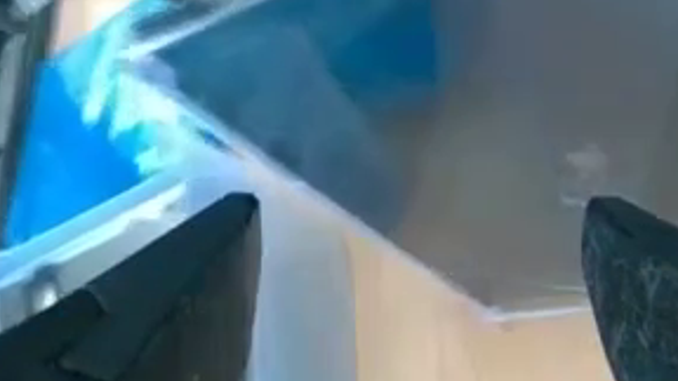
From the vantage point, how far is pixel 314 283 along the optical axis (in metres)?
0.272

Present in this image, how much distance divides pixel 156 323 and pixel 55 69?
0.456 metres

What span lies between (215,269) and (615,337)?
5.2cm

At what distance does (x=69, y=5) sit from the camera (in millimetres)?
526

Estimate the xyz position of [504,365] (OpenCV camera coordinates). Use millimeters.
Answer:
(48, 50, 225)

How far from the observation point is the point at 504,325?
0.229m

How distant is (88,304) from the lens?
76 millimetres

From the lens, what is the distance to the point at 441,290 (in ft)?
0.814

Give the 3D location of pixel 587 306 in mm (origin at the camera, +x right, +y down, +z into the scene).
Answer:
(68, 32, 213)

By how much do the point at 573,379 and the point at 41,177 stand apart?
0.341 m

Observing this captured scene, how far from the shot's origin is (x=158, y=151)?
1.228 ft

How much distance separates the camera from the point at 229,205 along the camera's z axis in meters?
0.107

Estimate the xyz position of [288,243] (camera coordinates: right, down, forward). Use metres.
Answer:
(-0.018, 0.019, 0.283)

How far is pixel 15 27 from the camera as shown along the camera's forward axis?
564 mm

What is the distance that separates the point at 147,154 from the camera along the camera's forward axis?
0.380m
